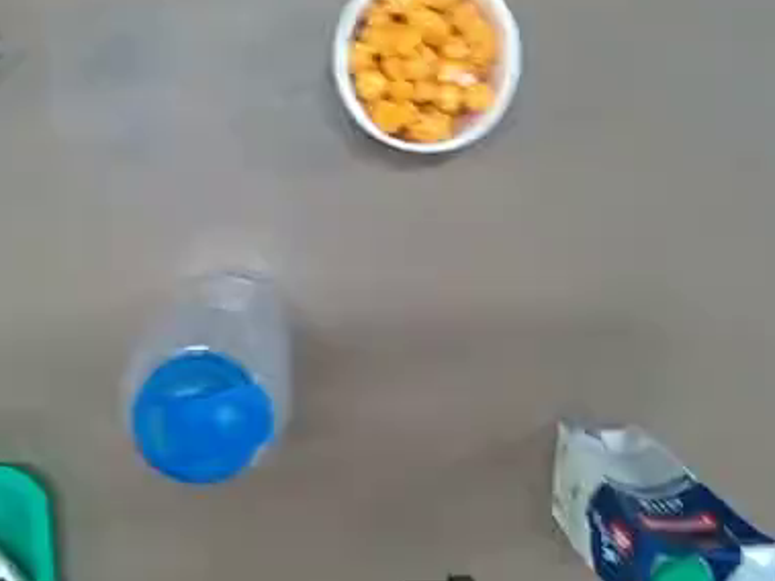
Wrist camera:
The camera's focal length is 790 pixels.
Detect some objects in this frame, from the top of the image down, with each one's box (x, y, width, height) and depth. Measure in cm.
1. clear plastic container: [125, 272, 165, 213]; 36.4 cm
2. clear bottle blue cap: [131, 350, 143, 135]; 36.3 cm

